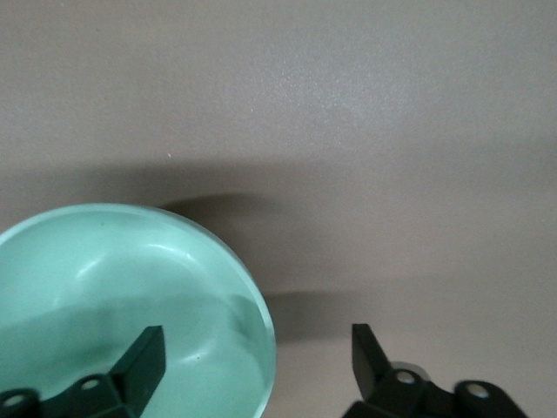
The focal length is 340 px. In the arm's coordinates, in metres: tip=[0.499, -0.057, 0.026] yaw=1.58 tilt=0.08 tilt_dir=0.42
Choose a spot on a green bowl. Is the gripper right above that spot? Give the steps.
Green bowl: at (93, 273)
Spot straight below the gripper: (258, 333)
Offset right in the picture ≈ -0.088 m
Offset up in the picture ≈ 0.025 m
Picture right, in the arm's axes = (cos(yaw), sin(yaw)) = (cos(1.58), sin(1.58)) = (-0.009, 1.000)
Picture up, in the arm's axes = (-sin(yaw), cos(yaw)) = (-1.000, -0.009)
Move = offset right · picture right + offset up · picture up = -0.088 · (-0.009, 1.000) + 0.025 · (-1.000, -0.009) = (-0.024, -0.088) m
New position = tip + move = (0.499, -0.057) + (-0.024, -0.088) = (0.475, -0.145) m
Length of the move = √((-0.024)² + (-0.088)²) = 0.091 m
Lined up (within 0.02 m)? 0.091 ≥ 0.02, so no
